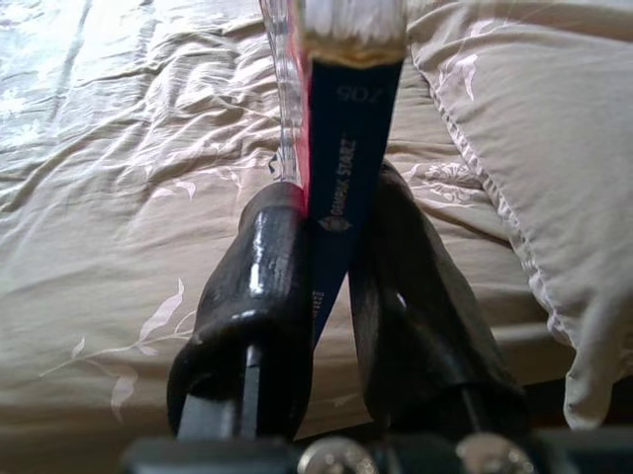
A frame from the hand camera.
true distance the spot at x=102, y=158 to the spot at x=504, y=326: 53.4 cm.
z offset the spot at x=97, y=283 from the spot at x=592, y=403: 14.8 cm.
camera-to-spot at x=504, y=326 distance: 35.9 cm.
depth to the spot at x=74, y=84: 66.4 cm.
